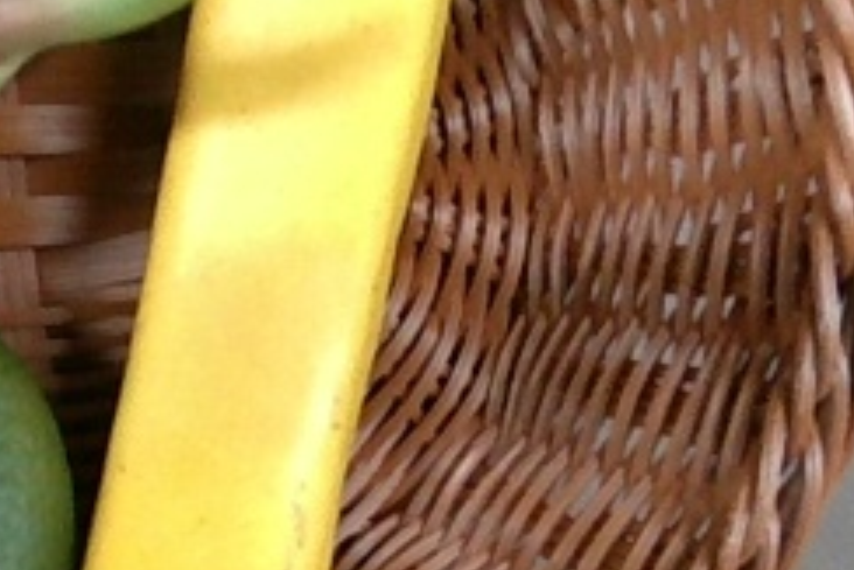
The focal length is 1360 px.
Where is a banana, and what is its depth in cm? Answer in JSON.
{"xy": [309, 75], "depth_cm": 17.0}
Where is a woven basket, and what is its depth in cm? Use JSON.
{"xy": [652, 253], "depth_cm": 21.3}
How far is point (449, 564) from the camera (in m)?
0.225
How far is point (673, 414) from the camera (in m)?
0.207
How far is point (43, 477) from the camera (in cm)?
18.1
